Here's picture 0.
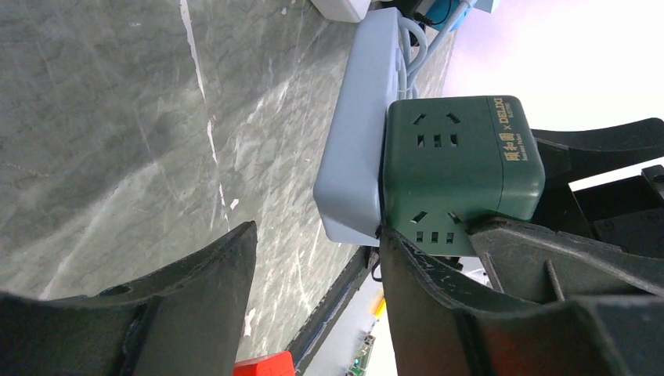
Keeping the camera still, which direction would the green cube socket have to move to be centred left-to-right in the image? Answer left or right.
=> left
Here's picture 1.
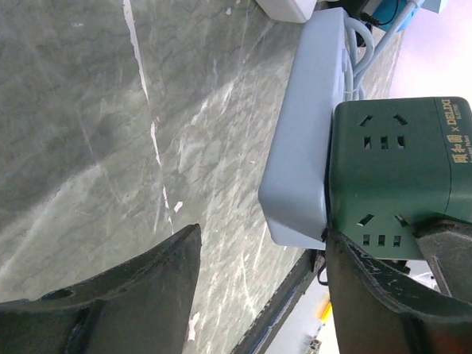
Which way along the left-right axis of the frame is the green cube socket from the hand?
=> right
